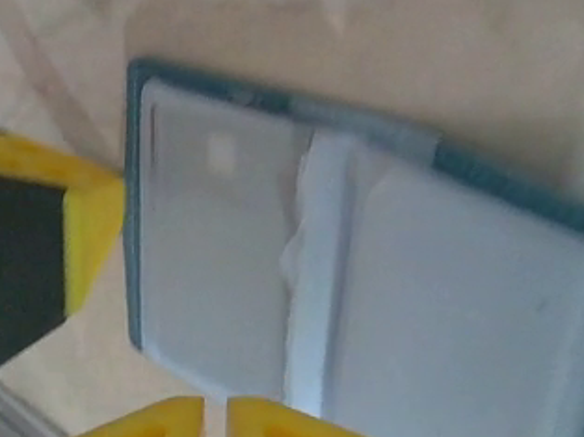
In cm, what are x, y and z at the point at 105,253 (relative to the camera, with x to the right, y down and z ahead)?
(-5.0, 0.9, 19.1)

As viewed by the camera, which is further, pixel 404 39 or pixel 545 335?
pixel 404 39

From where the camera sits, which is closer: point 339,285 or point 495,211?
point 495,211

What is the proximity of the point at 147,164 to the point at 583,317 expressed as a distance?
12.6 cm

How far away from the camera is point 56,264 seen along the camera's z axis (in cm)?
17.1

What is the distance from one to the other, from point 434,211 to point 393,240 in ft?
0.042

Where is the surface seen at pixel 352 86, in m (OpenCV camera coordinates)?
(0.014, -0.032, 0.177)

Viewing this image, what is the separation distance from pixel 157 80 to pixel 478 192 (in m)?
0.098

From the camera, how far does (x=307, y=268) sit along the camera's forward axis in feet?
0.626

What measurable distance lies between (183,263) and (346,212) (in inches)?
2.40

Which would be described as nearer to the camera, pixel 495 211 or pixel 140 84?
pixel 495 211

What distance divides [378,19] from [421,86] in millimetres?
18

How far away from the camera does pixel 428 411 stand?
171mm

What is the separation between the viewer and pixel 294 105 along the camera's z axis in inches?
7.25

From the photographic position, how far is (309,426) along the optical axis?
0.272 feet

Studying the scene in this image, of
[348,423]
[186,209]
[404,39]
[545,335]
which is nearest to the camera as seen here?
[545,335]

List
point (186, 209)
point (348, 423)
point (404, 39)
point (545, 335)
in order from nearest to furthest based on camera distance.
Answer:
1. point (545, 335)
2. point (404, 39)
3. point (348, 423)
4. point (186, 209)

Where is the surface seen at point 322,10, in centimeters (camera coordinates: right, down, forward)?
(0.7, -5.0, 17.4)

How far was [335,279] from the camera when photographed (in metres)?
0.188

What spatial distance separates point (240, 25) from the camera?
0.189 m

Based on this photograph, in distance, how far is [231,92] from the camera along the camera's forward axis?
0.632 feet

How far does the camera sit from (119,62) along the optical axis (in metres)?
0.218

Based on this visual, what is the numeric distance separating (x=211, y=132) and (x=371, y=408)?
8.0cm
